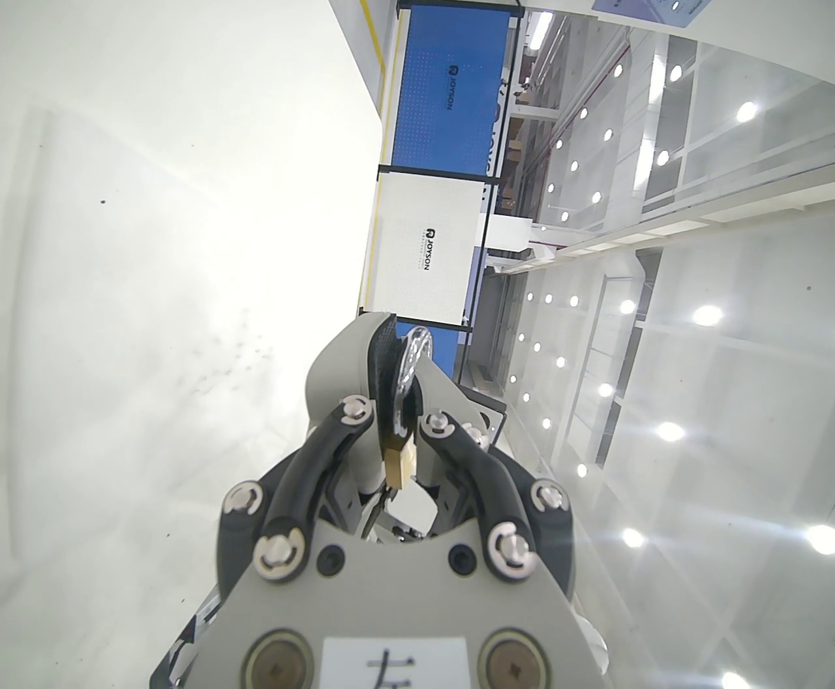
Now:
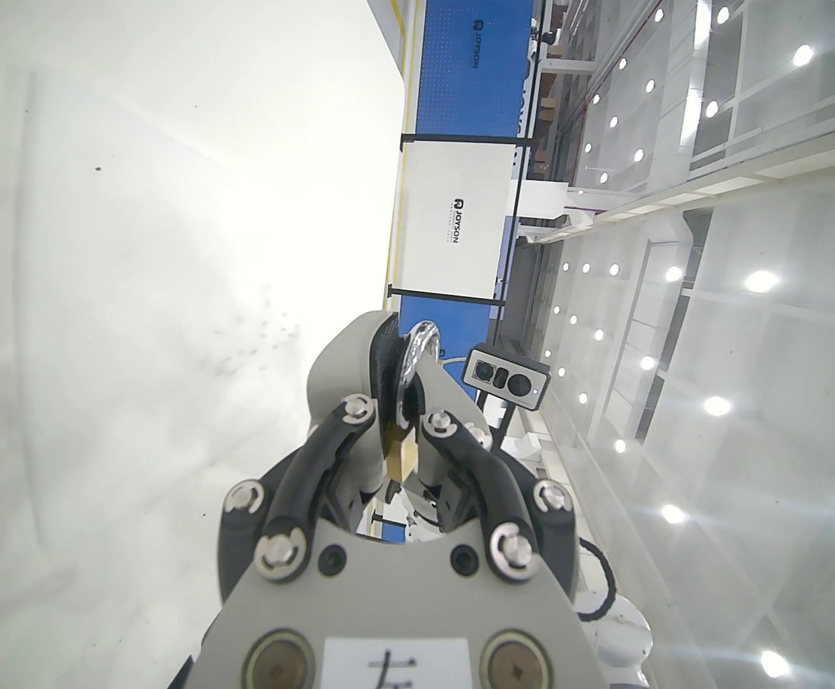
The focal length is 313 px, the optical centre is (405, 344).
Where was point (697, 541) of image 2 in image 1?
[656, 564]
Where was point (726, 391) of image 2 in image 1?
[678, 417]
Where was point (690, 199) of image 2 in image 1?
[642, 239]
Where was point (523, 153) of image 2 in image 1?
[491, 190]
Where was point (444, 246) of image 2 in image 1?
[415, 273]
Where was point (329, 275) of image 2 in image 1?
[304, 299]
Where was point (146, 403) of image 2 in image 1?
[123, 419]
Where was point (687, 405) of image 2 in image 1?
[643, 431]
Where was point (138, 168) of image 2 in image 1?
[137, 201]
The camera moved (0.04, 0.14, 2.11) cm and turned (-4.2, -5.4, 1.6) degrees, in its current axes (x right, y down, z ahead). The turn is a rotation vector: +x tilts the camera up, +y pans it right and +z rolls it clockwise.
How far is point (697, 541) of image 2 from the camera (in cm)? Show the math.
In image 1: (656, 564)
Lens distortion: too large to triangulate
Depth by eye ≈ 350.6 cm
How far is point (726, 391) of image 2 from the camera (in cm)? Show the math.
In image 1: (678, 417)
Lens distortion: too large to triangulate
Depth by eye ≈ 341.7 cm
